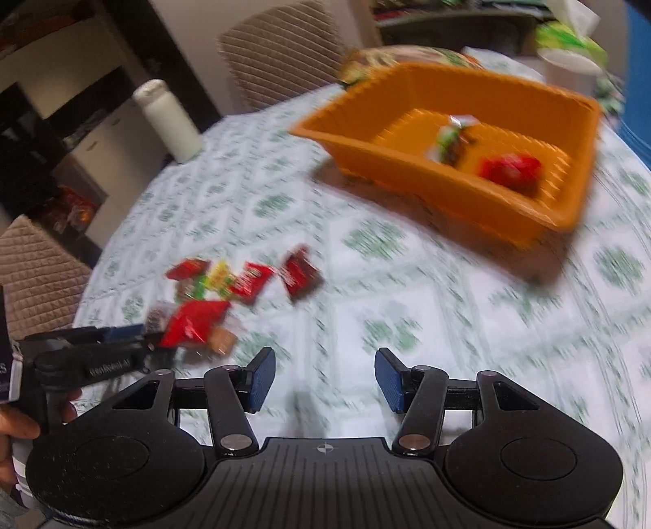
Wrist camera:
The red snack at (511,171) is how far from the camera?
21.2 centimeters
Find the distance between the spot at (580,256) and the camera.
17.4 centimeters
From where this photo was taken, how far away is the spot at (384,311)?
21.4 centimeters
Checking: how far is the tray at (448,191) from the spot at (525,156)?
9.2 centimeters
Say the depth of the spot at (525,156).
20.8 centimeters
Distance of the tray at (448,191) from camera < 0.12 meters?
No
